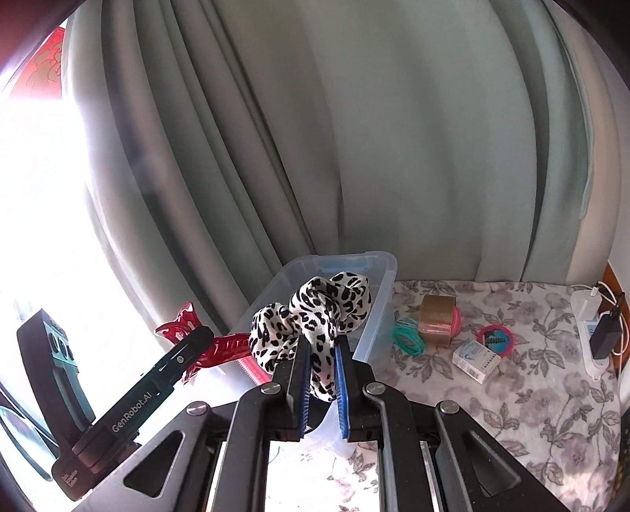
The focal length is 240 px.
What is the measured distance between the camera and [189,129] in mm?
285

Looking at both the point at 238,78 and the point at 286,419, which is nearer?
the point at 286,419

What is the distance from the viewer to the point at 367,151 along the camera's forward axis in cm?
34.7

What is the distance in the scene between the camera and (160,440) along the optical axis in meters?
0.048

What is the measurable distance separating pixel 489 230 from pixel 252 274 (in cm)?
43.5

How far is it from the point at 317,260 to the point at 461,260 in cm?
28.6

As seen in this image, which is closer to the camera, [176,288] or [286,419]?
[286,419]

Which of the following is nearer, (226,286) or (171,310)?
(171,310)

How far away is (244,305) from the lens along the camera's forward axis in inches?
14.98

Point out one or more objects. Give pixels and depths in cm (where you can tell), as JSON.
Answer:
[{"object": "tape roll", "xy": [435, 320], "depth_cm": 33.3}, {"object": "flowered cloth", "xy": [524, 397]}, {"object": "small box", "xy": [475, 359], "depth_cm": 29.3}, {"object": "grey-green curtain", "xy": [354, 138], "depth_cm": 33.8}, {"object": "leopard-print scrunchie", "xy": [311, 319], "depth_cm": 13.0}]

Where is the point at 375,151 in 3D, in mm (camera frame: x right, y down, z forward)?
(91, -200, 343)

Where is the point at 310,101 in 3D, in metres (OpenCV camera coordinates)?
(-0.014, -0.300, 0.335)

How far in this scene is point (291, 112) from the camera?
14.12 inches

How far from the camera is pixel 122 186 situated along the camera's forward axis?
20.2 cm

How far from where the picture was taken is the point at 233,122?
35.9cm

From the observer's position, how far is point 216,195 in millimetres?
353

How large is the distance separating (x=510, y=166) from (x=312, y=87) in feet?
1.111

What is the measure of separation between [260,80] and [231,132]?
0.383 ft
